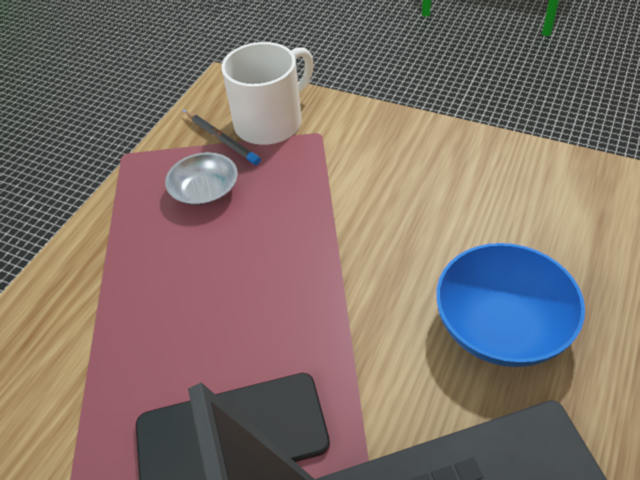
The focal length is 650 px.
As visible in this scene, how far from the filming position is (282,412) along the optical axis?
0.54 meters

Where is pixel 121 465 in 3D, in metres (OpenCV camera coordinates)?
(-0.159, 0.180, 0.523)

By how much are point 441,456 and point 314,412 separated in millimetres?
106

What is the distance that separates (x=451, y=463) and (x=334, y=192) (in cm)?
31.8

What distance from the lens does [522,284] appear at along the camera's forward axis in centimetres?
60.3

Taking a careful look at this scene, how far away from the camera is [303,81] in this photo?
2.596 ft

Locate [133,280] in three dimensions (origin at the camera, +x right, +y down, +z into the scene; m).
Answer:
(-0.183, 0.040, 0.644)

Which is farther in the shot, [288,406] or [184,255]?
[184,255]

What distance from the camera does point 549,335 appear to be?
56.8 cm

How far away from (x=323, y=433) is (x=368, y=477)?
5.1 centimetres

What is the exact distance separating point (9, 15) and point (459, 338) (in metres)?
2.27

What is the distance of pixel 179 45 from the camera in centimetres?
208.2

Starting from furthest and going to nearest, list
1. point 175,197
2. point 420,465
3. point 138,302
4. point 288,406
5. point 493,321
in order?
point 175,197
point 138,302
point 493,321
point 288,406
point 420,465

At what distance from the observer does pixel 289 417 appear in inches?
20.93

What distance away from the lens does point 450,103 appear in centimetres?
181.2

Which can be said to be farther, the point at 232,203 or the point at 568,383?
the point at 232,203

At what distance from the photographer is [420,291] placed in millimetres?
618
